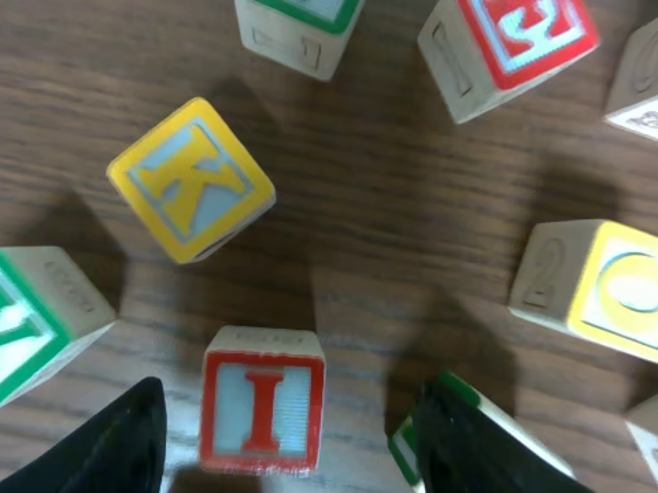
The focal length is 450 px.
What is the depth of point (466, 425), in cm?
7.3
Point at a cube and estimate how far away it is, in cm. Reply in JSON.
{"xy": [607, 286], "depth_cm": 11.0}
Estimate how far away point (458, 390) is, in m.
0.12
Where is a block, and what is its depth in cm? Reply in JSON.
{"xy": [193, 185], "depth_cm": 10.7}
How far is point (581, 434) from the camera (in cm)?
14.1
